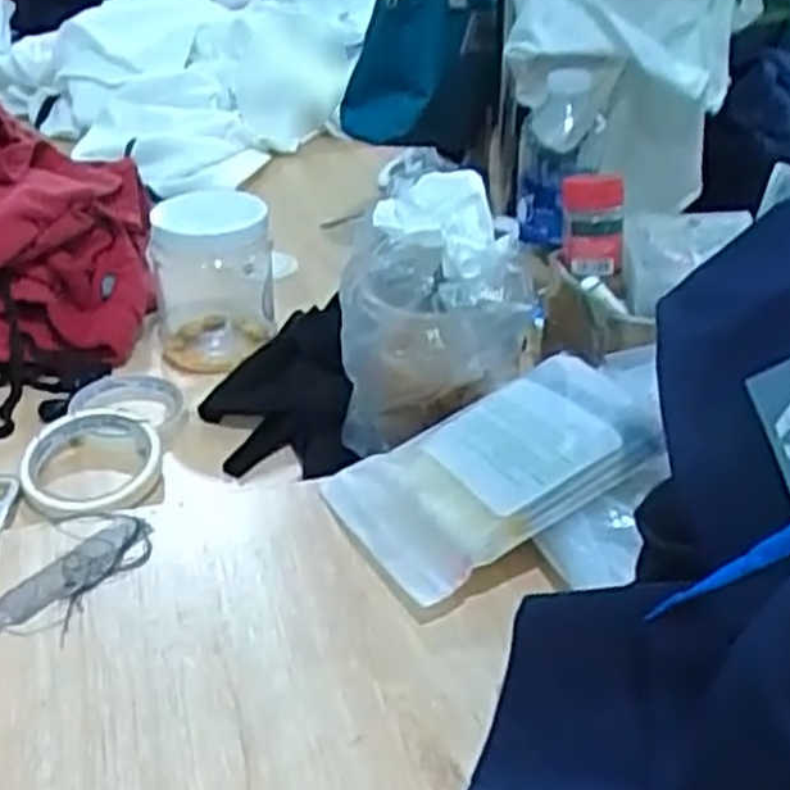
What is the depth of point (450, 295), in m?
0.56
